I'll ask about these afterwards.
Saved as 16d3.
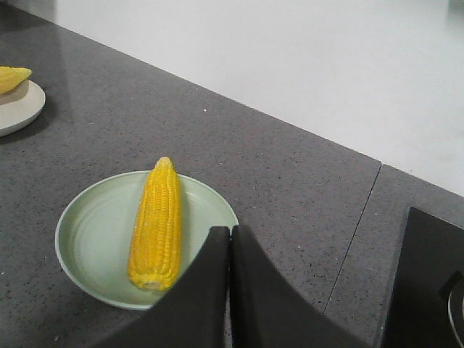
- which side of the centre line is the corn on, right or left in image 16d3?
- left
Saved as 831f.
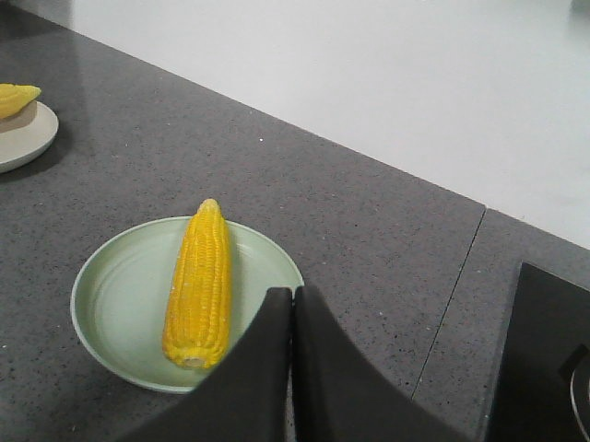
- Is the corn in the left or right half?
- left
